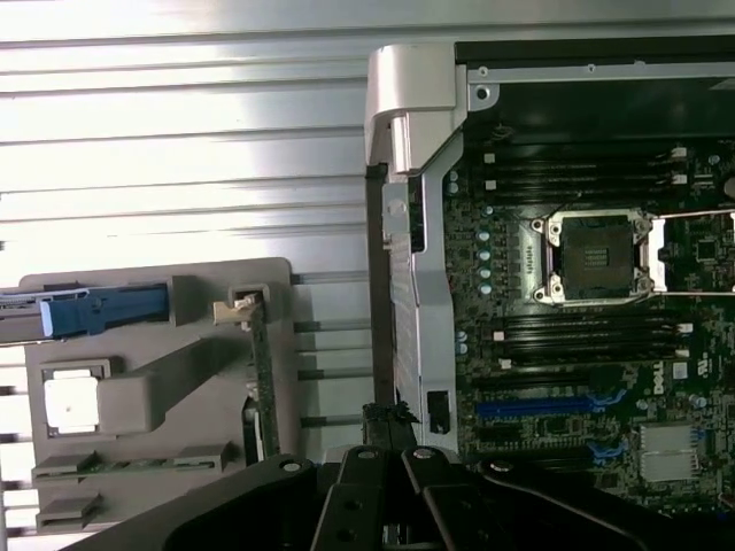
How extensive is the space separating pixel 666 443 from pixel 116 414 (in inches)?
15.48

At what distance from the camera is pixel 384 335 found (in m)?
0.358

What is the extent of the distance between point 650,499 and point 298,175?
391 millimetres

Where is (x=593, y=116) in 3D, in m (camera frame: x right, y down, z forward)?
(0.141, -0.102, 0.279)

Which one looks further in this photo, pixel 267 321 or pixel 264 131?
pixel 264 131

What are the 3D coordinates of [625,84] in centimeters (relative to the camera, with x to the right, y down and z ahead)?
(12.3, -9.3, 21.2)

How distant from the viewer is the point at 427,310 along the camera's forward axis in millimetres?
204

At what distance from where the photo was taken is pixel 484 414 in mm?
356

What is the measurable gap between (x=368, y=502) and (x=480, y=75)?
187mm

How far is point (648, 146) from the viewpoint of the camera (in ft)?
1.149

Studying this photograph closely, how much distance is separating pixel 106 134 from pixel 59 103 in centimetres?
4.6

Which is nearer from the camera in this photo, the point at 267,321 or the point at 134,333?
the point at 267,321

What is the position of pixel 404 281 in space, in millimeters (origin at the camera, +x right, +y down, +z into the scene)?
(21, 1, 248)

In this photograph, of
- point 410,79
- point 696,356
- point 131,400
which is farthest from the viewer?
point 696,356

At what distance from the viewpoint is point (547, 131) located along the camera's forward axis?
1.063ft

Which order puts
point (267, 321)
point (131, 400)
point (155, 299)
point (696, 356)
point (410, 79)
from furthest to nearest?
point (696, 356) > point (267, 321) > point (155, 299) > point (131, 400) > point (410, 79)

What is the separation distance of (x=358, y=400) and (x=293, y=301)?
0.098 m

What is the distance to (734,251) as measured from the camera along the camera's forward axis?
0.358 metres

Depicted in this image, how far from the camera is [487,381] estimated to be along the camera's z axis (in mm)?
355

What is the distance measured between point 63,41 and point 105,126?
2.99 inches

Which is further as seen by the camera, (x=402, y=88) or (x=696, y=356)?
(x=696, y=356)

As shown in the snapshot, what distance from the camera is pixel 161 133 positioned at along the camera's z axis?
0.364 m

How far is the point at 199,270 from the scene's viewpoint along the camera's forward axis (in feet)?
1.195
